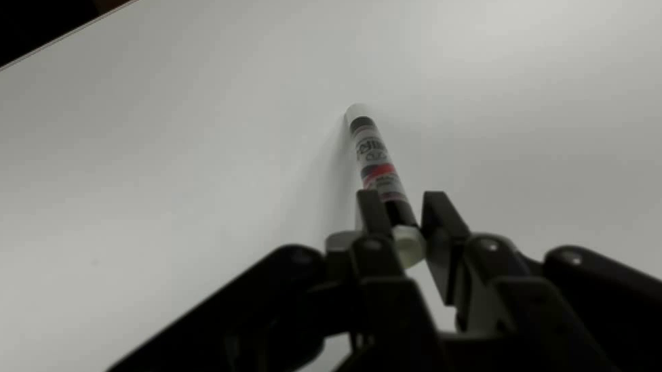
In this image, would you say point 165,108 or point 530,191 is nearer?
point 165,108

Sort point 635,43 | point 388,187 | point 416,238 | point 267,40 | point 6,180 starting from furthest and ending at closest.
point 635,43 → point 267,40 → point 6,180 → point 388,187 → point 416,238

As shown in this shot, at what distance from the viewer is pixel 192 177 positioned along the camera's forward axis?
27.5 centimetres

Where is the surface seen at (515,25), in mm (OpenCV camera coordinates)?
(123, -108, 334)

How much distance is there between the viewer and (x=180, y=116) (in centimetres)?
27.9

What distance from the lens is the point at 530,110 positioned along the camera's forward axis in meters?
0.325

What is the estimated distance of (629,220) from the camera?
0.326 meters

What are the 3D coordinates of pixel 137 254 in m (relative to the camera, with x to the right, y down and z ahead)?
(-0.103, 0.036, 0.263)

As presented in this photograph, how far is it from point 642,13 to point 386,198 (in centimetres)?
29.7

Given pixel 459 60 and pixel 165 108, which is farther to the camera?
pixel 459 60

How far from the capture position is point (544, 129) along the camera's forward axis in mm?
325

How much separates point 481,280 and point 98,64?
24.6cm

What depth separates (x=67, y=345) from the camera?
0.817ft

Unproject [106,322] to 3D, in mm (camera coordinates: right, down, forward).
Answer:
(-115, 70, 254)

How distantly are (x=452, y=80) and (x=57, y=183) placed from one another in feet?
0.785

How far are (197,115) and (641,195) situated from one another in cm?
28.7

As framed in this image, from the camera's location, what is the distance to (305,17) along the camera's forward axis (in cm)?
30.4

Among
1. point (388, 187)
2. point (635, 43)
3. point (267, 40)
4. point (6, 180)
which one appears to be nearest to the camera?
point (388, 187)

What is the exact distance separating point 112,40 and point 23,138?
0.072 m

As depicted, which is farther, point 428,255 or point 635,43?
point 635,43

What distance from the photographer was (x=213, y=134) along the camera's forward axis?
0.281m

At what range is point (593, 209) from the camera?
32.2 centimetres

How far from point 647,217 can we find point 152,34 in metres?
0.330
